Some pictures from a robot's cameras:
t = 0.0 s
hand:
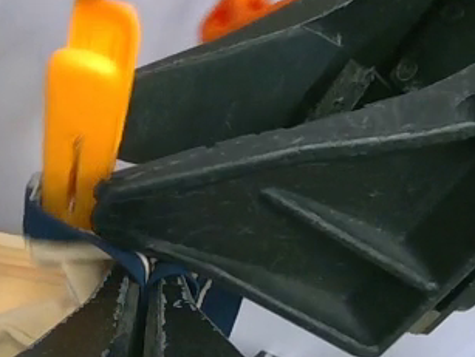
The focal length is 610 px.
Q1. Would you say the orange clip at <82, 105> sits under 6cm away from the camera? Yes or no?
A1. No

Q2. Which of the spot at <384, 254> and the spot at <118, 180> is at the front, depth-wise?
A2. The spot at <118, 180>

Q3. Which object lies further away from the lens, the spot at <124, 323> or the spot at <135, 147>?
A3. The spot at <135, 147>

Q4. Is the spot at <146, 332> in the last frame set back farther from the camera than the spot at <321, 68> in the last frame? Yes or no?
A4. No

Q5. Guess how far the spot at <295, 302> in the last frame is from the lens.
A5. 14.3cm

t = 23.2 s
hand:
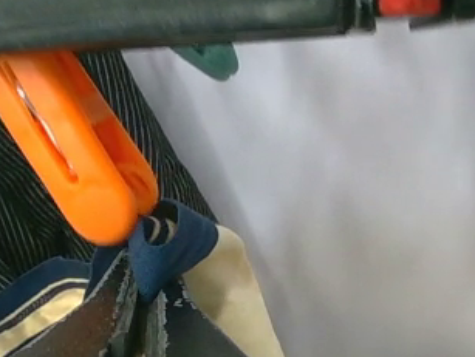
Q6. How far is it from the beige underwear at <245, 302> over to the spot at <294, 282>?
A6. 35.6cm

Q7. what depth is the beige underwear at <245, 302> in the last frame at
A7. 16.3cm

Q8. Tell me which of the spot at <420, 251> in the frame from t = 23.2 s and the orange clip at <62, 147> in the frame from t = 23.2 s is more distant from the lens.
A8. The spot at <420, 251> in the frame from t = 23.2 s

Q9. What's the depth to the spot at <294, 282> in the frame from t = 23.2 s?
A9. 51.2cm

